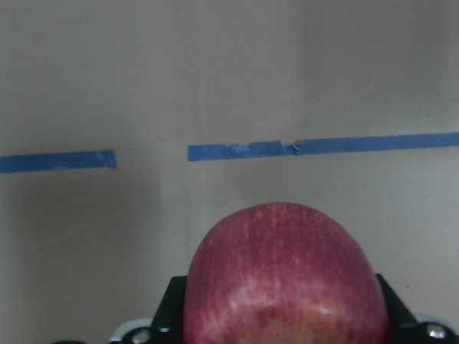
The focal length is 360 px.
How far are the tips of the gripper jaws from the dark maroon apple?
about 1.0 inches

